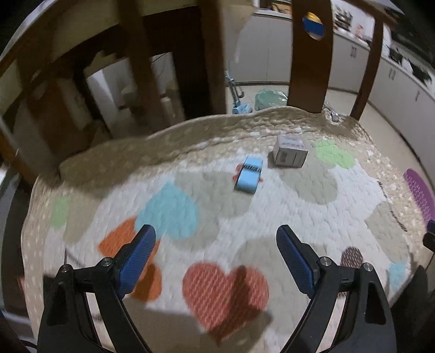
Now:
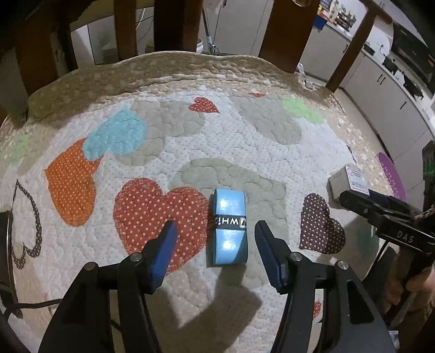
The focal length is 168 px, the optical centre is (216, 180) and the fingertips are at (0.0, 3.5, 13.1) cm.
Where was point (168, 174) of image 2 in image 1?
[228, 256]
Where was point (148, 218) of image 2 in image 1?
[215, 295]
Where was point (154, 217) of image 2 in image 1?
[220, 294]
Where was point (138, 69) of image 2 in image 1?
[173, 140]
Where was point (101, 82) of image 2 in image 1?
[137, 153]
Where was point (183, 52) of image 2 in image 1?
[215, 117]
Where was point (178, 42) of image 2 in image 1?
[206, 98]
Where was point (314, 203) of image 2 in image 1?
[350, 256]
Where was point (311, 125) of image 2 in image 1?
[344, 172]
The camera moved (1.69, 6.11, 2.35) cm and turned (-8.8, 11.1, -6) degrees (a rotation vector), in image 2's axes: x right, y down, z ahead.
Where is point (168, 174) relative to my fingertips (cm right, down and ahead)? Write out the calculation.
Match in image 1: (228, 256)
Lens distortion: too large to triangulate
Depth ≈ 15.5 cm
Right of the camera ≈ -4.6 cm
Down from the camera ≈ -0.6 cm
From the fingertips = (right, down, depth) - fingertips = (-4.6, -0.6, 15.5) - (0.0, 3.5, 13.1) = (-4.6, -4.1, 2.4) cm
Between the fingers? no
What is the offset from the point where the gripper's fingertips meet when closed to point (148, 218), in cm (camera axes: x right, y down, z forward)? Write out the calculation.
Match in image 1: (215, 295)
Lens distortion: too large to triangulate
Depth ≈ 13.3 cm
Right of the camera ≈ -5.9 cm
Down from the camera ≈ 3.3 cm
From the fingertips = (right, down, depth) - fingertips = (-5.9, 3.3, 13.3) - (0.0, 3.5, 13.1) = (-5.9, -0.2, 0.2) cm
Between the fingers? no
